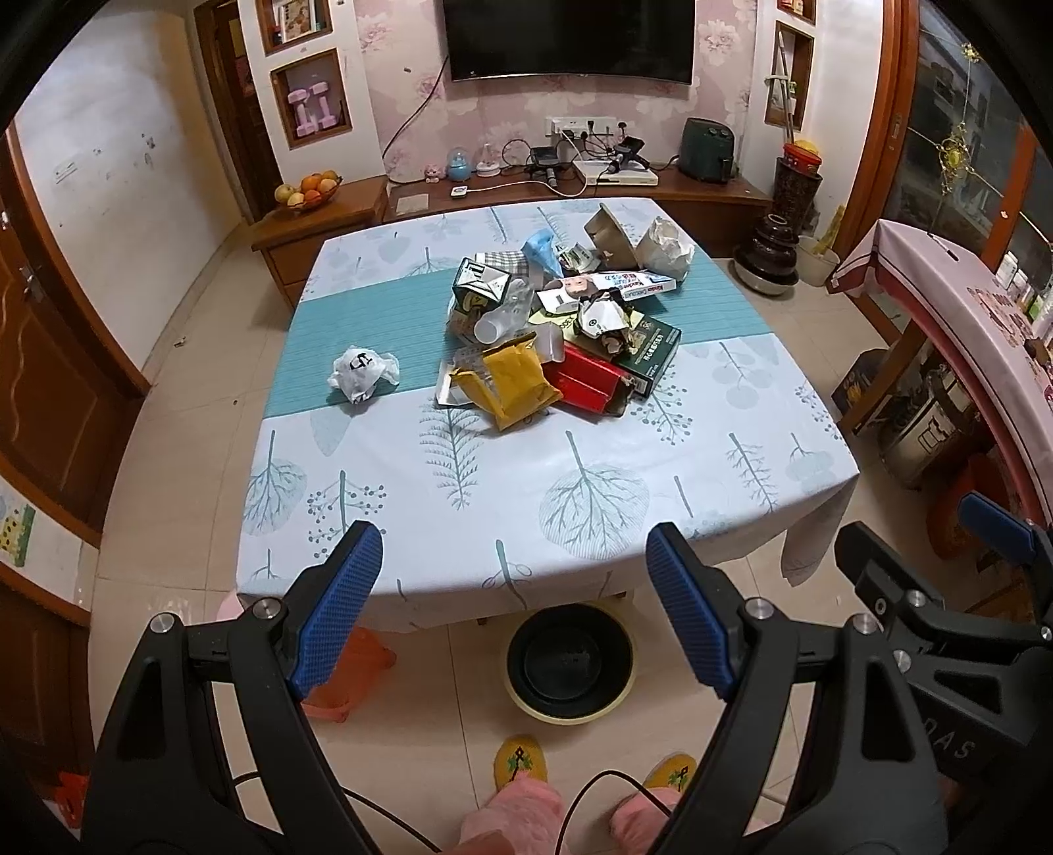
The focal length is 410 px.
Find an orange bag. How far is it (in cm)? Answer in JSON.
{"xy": [356, 665], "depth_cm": 71.6}
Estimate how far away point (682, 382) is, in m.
0.427
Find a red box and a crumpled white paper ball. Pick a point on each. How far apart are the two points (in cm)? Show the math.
Red box: at (590, 385), depth ≈ 39.1 cm
Crumpled white paper ball: at (362, 372), depth ≈ 40.4 cm
Offset across the image ≈ 23.3 cm
Depth offset = 40.4 - 39.1 = 1.3 cm
Total distance = √(offset across the image² + depth offset²) = √(23.3² + 1.3²) = 23.3 cm
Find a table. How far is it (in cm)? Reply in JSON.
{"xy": [461, 527], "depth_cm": 34.2}
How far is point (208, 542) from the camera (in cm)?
100.7
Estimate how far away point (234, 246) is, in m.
2.371
